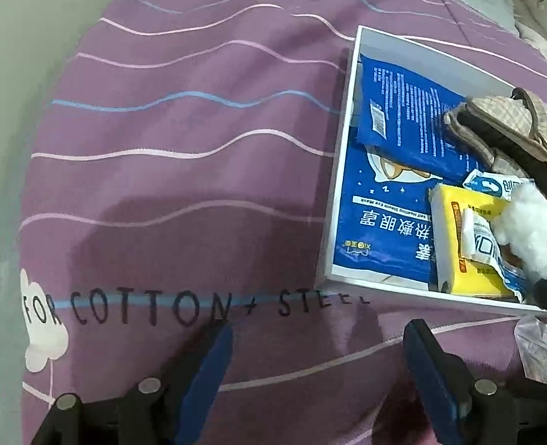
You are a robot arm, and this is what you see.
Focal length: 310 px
### What is the distance between the camera and point (409, 58)?
0.208 m

### Please tell me whether point (333, 133) or point (323, 295) is farther from the camera.
point (333, 133)

### Depth of point (516, 50) from the viewer?
0.238 m

### If I'm looking through this camera, how far away is point (75, 224)?
0.125 m

### please estimate depth for point (319, 262)
0.156 m

